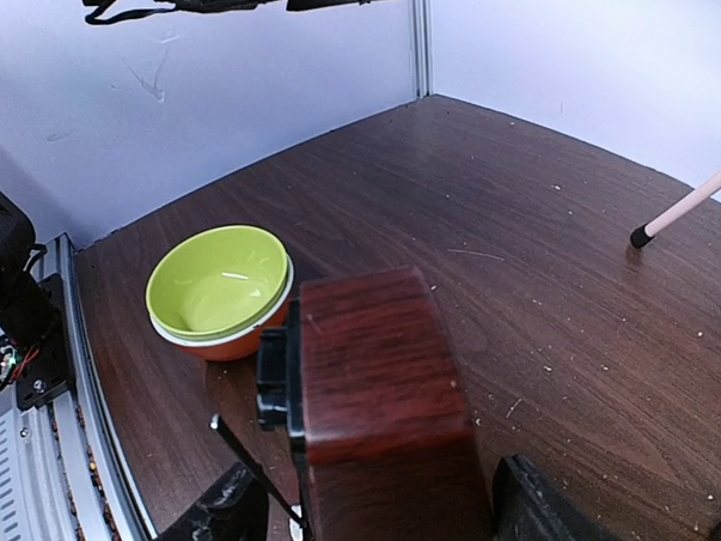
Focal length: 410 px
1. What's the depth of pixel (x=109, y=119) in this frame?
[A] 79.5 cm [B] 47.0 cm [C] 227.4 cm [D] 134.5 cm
B
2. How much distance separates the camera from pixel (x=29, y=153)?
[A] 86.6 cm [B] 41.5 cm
B
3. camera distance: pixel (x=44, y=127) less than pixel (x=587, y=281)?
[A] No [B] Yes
A
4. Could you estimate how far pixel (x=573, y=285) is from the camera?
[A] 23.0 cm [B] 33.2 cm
B
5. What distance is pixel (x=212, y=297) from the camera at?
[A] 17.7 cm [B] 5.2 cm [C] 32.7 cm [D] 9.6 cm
C
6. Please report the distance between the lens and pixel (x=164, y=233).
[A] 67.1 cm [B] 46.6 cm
B
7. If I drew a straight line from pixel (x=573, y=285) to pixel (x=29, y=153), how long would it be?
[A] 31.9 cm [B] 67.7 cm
B
